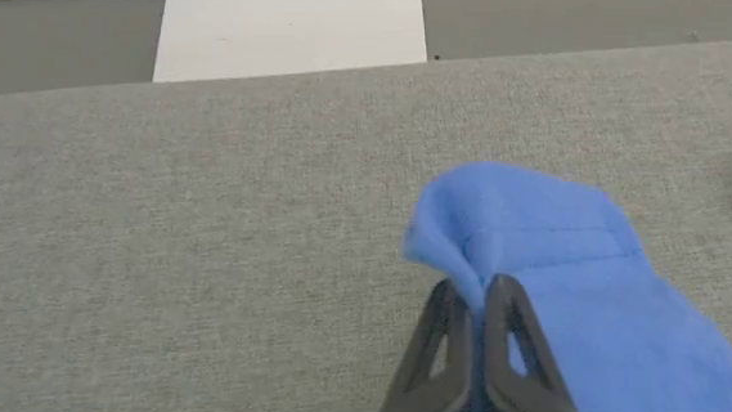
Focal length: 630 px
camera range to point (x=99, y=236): 210 mm.
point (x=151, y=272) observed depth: 201 mm.
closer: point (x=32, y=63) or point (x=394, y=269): Point (x=394, y=269).
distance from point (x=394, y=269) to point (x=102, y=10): 737 mm.
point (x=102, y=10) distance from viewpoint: 808 mm.
